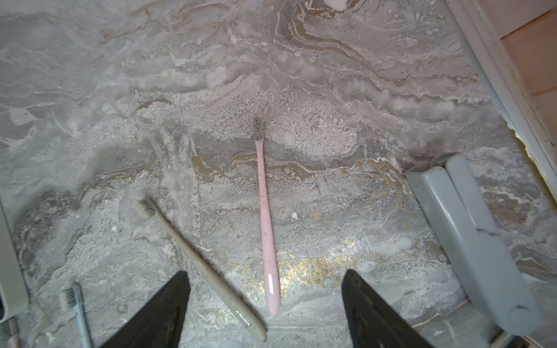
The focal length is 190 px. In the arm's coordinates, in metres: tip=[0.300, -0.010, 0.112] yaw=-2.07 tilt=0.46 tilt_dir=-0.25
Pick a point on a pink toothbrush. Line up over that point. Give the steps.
Pink toothbrush: at (267, 243)
Going straight down, the gripper lands at: (280, 223)
Error right in the image ~ -0.012 m
Error up in the image ~ -0.019 m
Image right, in the arm's axes = (cos(yaw), sin(yaw)) = (cos(-2.07), sin(-2.07)) = (-0.479, -0.878)
Image up, in the arm's axes = (-sin(yaw), cos(yaw)) = (0.878, -0.479)
Move = error right * image right + error up * image up = -0.012 * (-0.479, -0.878) + (-0.019) * (0.878, -0.479) = (-0.011, 0.020) m
Goal = tip + move = (0.300, -0.010) + (-0.011, 0.020) = (0.289, 0.010) m
Distance to move = sqrt((-0.011)**2 + 0.020**2) = 0.023 m
Lined up before the move (within 0.02 m)? 0.023 >= 0.02, so no
